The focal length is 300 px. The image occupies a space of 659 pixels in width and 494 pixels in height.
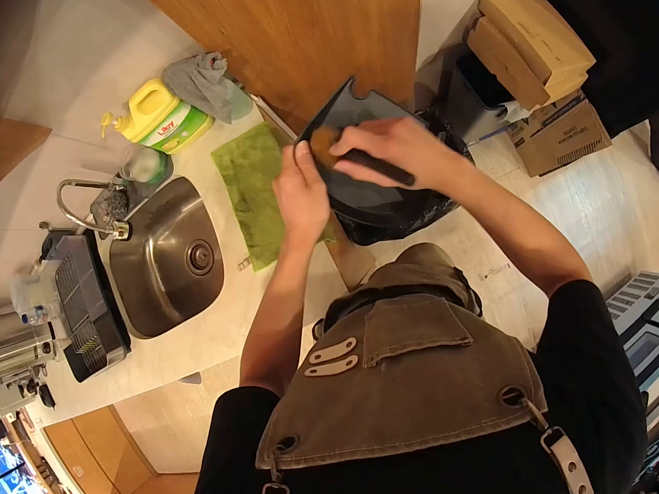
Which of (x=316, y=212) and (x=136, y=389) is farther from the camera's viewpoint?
(x=136, y=389)

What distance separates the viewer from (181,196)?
2.682 ft

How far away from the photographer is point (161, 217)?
0.868 meters

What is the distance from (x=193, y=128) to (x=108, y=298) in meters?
0.573

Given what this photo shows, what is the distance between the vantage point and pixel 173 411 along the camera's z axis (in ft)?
5.735

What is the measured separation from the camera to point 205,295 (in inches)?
36.20

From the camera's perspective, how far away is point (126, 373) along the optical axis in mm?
728

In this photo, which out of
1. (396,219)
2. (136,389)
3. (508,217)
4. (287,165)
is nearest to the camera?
(508,217)

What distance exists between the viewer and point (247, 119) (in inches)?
24.31

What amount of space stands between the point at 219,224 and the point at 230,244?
55 mm

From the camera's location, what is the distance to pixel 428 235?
1.440 meters

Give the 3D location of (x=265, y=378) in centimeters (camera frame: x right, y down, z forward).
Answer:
(-9.2, 18.3, 38.1)

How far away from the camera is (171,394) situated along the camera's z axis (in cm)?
169.6

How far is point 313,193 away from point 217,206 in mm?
353

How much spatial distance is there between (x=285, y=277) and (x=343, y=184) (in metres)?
0.157

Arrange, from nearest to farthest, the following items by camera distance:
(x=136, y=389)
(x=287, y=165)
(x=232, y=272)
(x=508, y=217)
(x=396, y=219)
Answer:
(x=508, y=217)
(x=287, y=165)
(x=396, y=219)
(x=232, y=272)
(x=136, y=389)

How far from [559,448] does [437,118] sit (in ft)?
3.194

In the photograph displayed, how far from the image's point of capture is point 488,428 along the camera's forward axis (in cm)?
16.2

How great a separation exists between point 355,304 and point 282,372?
6.06 inches

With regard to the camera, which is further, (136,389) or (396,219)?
(136,389)

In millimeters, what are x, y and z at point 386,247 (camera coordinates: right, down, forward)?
(286, 0, 1473)

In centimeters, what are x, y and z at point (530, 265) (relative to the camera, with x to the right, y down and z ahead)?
(26.2, 2.1, 32.6)
